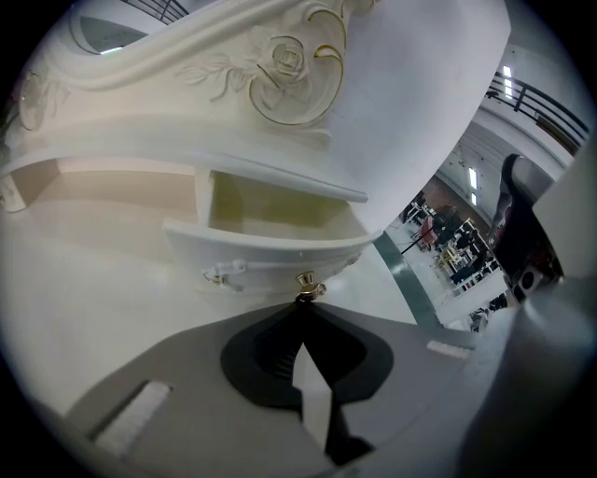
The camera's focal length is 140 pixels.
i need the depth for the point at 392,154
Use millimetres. 305 mm
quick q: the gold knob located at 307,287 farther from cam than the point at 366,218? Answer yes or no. No
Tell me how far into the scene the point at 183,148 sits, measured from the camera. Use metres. 0.070 m
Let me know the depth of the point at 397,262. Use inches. 74.7 in
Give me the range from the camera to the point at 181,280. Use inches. 4.1 in
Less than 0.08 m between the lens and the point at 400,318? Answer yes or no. No
